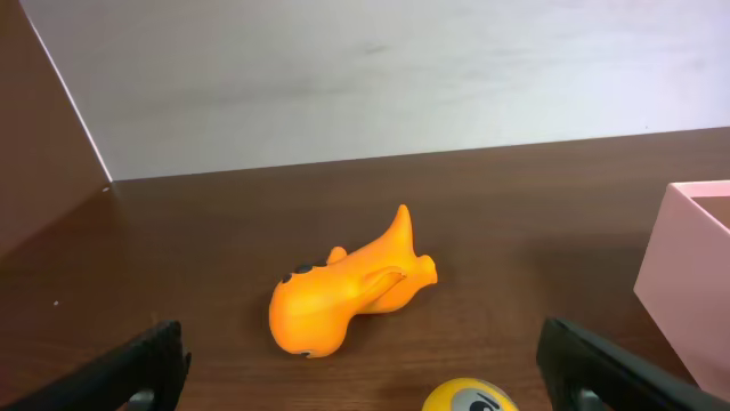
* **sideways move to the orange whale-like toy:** left: 18 mm
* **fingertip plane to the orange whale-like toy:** 146 mm
